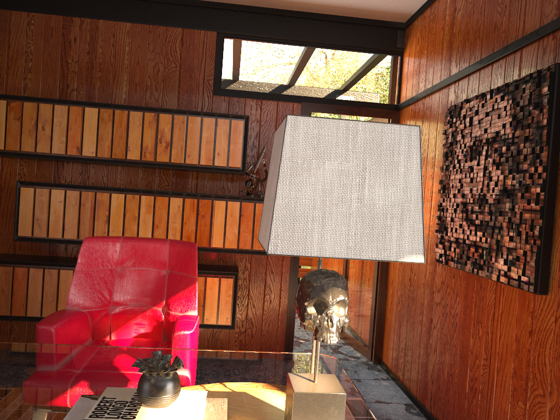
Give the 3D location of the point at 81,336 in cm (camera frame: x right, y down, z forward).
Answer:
(-88, 56, 215)

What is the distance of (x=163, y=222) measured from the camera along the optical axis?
125 inches

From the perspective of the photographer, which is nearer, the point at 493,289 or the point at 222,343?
the point at 493,289

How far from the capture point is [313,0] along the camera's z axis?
10.9ft

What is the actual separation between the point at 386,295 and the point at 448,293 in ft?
3.41

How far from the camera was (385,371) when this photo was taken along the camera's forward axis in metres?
3.53

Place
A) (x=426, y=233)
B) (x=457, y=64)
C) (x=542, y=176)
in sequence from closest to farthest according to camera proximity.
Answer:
(x=542, y=176), (x=457, y=64), (x=426, y=233)

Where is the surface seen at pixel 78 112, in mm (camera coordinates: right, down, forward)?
(-1293, -626, 3112)

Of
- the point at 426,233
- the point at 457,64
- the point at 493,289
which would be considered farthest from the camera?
the point at 426,233

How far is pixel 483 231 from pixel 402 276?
121cm

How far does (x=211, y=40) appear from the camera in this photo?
350 centimetres

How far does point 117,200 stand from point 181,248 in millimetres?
964

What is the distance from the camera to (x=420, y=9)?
331 cm

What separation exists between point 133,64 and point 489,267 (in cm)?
268

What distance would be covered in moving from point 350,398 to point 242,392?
314 mm

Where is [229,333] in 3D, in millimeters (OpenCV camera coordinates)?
(-373, 908, 3573)

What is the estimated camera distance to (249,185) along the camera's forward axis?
3.34 m

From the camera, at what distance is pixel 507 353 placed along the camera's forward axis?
6.83ft

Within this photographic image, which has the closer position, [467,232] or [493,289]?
[493,289]

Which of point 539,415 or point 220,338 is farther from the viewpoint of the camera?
point 220,338

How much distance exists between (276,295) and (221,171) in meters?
1.03

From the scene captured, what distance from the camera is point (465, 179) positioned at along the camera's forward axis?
2414 millimetres

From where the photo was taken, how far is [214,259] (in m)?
3.54
